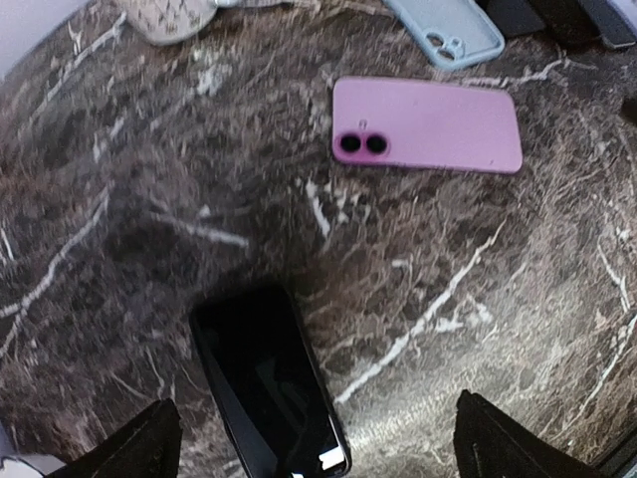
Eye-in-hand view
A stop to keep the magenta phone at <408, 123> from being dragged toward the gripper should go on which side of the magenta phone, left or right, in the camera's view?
left
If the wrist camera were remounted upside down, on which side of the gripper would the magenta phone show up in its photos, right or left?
left
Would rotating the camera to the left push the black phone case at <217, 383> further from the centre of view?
no
